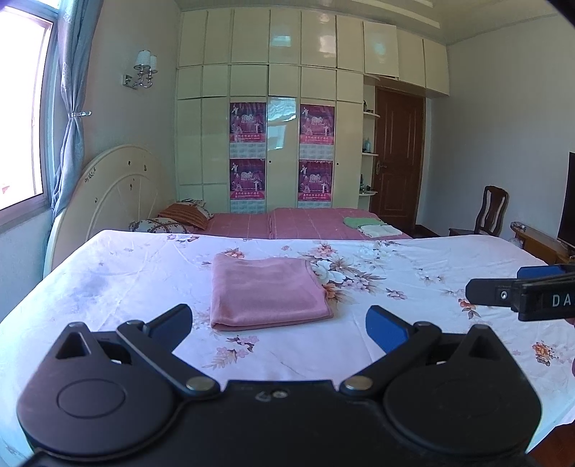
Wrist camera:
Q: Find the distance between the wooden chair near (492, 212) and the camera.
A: 2.14 metres
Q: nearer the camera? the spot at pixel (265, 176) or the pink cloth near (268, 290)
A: The pink cloth near (268, 290)
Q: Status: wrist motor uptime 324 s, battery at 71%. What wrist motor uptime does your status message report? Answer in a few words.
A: 324 s
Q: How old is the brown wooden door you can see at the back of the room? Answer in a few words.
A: Can't tell from the photo
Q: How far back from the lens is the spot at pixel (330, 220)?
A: 2.08 metres
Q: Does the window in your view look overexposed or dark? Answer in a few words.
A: Bright and overexposed
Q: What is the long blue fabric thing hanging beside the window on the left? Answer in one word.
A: Curtain
